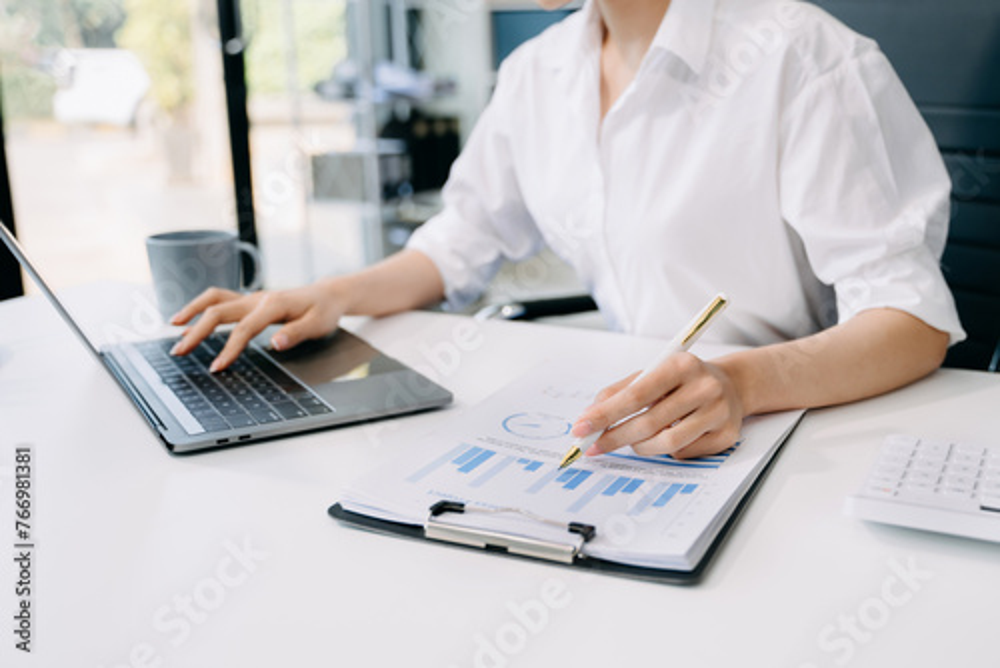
Q1. The clipboard clip is how far from the camera? A rough figure will do.
A1. 0.79 meters.

Q2. What distance separates the clipboard from the camera? A rough figure will do.
A2. 0.78 meters.

